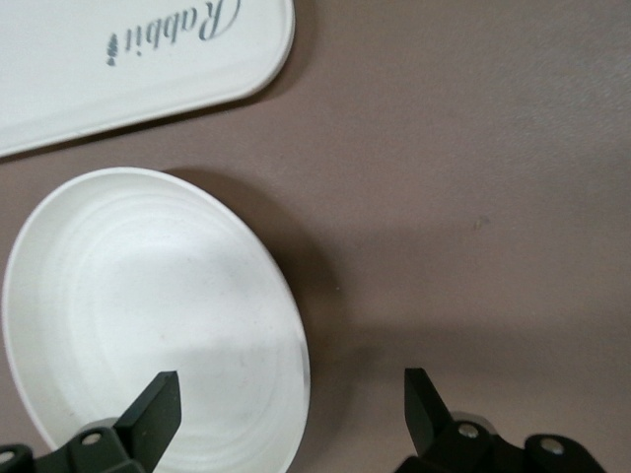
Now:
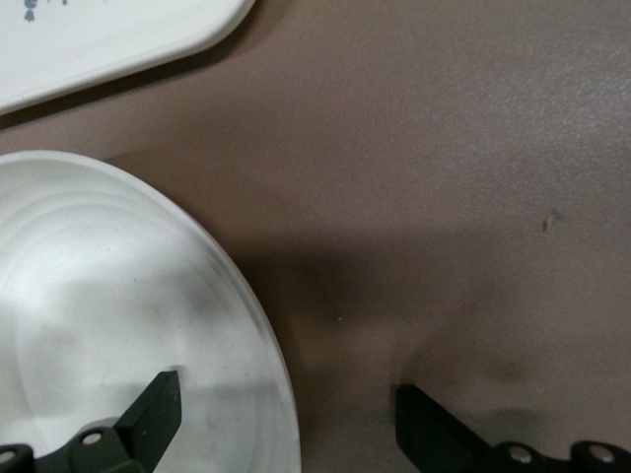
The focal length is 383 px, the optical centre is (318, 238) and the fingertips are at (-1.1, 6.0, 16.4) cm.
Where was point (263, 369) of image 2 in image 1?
[283, 323]
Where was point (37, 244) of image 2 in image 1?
[113, 232]
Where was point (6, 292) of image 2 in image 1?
[87, 266]
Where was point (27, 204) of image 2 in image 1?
[108, 202]
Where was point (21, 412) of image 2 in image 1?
[96, 357]
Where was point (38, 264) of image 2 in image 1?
[113, 246]
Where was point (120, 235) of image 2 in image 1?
[178, 226]
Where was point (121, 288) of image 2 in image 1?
[178, 265]
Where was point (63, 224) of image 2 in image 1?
[134, 217]
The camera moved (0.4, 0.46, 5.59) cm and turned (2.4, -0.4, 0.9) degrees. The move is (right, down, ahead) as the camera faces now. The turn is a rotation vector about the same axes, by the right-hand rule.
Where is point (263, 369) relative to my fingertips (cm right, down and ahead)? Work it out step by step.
In image 1: (283, 323)
Lens distortion: small
Corrected for the turn = (283, 323) rotated by (-2.4, 0.4, -0.9) degrees = (287, 340)
Shift in y = 340 - 369 = -29 px
Pixels from centre = 340 - 238 = 102 px
Depth = (focal length × move down - pixels from centre × move ahead) / shift = (383 × 0.46 - 102 × 5.59) / (-29) = (176.18 - 570.18) / (-29) = -394 / (-29) = 13.6 cm
Right of the camera = (x - centre x) × depth / focal length = (263 - 318) × 13.6 / 383 = -2.0 cm
Down from the camera = (y - centre y) × depth / focal length = (369 - 238) × 13.6 / 383 = 4.7 cm
Offset = (right, down, depth) - fingertips = (-2.0, 4.7, 13.6) - (-1.1, 6.0, 16.4) = (-0.9, -1.3, -2.8) cm
Would the fingertips close on that exact spot? maybe
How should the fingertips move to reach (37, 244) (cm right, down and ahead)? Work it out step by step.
In image 1: (113, 232)
Lens distortion: small
Corrected for the turn = (113, 232) rotated by (-2.4, 0.4, -0.9) degrees = (116, 251)
Shift in x = 116 - 37 = 79 px
Pixels from centre = 116 - 318 = -202 px
Depth = (focal length × move right - pixels from centre × move ahead) / shift = (383 × 0.4 - (-202) × 5.59) / 79 = (153.2 - (-1129.18)) / 79 = 1282.38 / 79 = 16.2 cm
Right of the camera = (x - centre x) × depth / focal length = (37 - 318) × 16.2 / 383 = -11.9 cm
Down from the camera = (y - centre y) × depth / focal length = (244 - 238) × 16.2 / 383 = 0.3 cm
Offset = (right, down, depth) - fingertips = (-11.9, 0.3, 16.2) - (-1.1, 6.0, 16.4) = (-10.8, -5.7, -0.2) cm
Would the fingertips close on that exact spot? no
